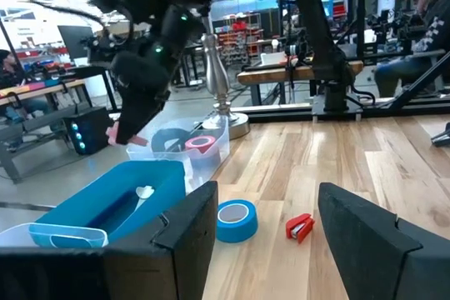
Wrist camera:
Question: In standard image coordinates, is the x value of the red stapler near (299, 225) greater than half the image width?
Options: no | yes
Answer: yes

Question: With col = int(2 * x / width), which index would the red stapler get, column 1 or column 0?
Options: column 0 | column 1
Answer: column 1

